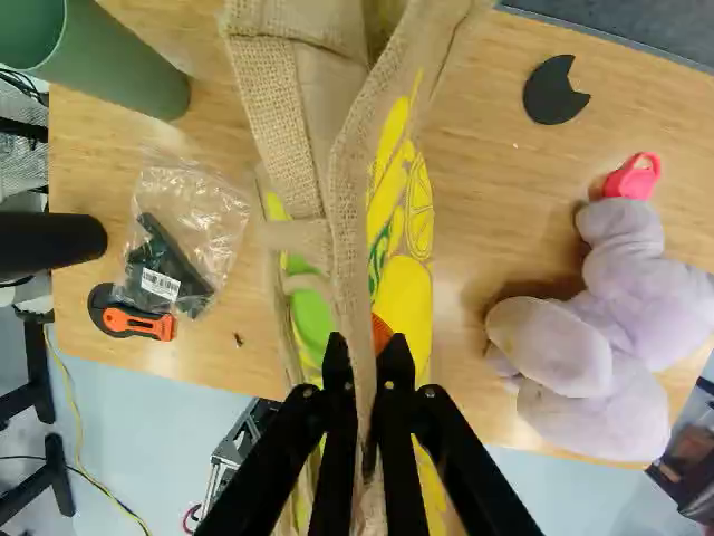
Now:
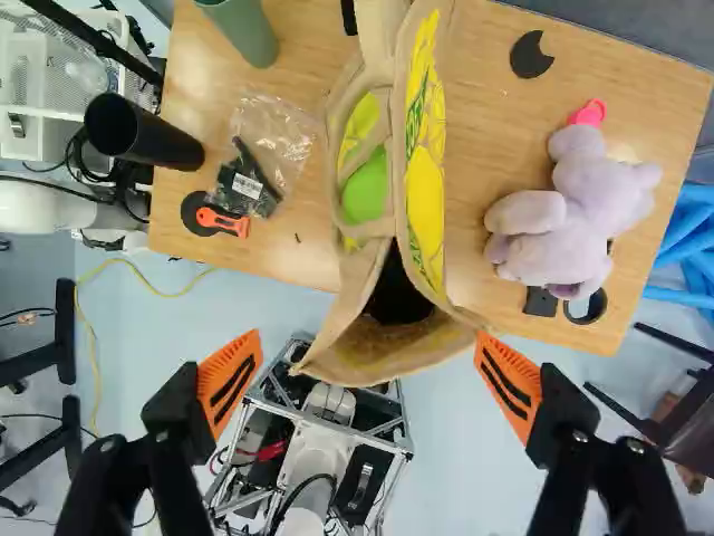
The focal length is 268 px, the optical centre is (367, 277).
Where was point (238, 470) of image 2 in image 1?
out of view
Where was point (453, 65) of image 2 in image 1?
[440, 108]
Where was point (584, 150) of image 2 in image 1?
[634, 241]
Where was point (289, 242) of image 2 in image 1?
[228, 344]
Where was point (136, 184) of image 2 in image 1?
hidden
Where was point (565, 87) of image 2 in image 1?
[603, 135]
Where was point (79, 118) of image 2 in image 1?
out of view
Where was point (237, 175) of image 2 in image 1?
[145, 271]
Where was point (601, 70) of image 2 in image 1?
[657, 110]
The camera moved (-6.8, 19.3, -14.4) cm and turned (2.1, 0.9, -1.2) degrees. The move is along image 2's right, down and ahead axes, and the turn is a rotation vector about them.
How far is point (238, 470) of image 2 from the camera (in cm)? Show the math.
Match in image 1: out of view, so can't triangulate
Depth by eye ≈ 90.9 cm
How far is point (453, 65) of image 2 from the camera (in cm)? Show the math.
Match in image 1: (440, 108)
Lens distortion: small
With the camera's turn undone = (440, 108) rotated by (-2.1, -0.9, 1.2) degrees = (437, 124)
Parallax in y = 124 - 65 = 59 px
Pixels from centre = 124 - 277 = -153 px
Depth = (focal length · move down - pixels from centre · move ahead) / parallax = (268 · 19.3 - (-153) · (-14.4)) / 59 = (5172.4 - 2203.2) / 59 = 2969.2 / 59 = 50.3 cm
